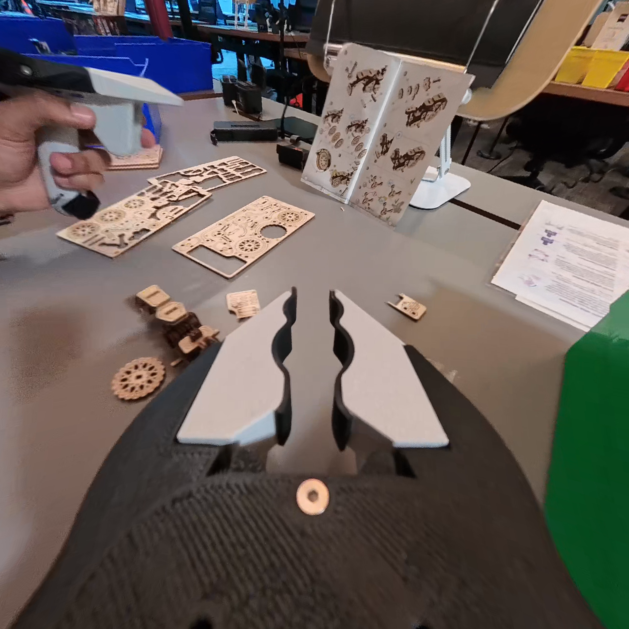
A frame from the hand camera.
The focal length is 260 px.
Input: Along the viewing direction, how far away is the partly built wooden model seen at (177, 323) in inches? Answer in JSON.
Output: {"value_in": 7.5}
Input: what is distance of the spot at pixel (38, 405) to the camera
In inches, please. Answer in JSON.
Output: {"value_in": 7.0}
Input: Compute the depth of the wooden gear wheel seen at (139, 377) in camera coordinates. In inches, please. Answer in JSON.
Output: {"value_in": 7.7}
